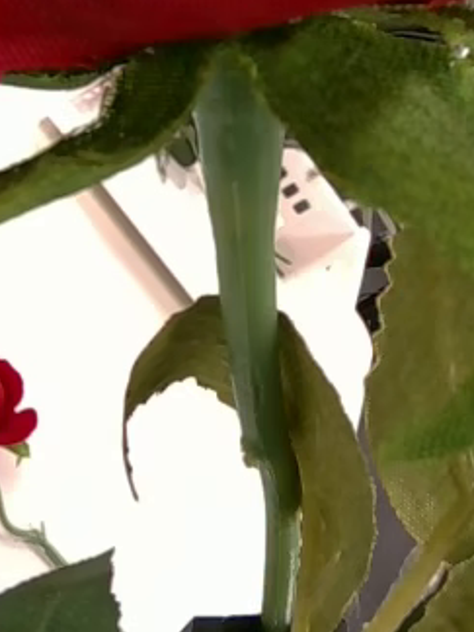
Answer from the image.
The surface at (194,488) sits 658 mm from the camera.
A straight line from the surface at (129,490) to the surface at (143,279) would be 215 mm long.
The depth of the surface at (143,279) is 731 mm.
The segment joining the surface at (194,488) and the surface at (26,570) has a length of 193 mm.
Measured from the camera, the farther of the surface at (326,223) and the surface at (26,570) is the surface at (326,223).
From the lens, the surface at (129,545) is about 571 mm away.
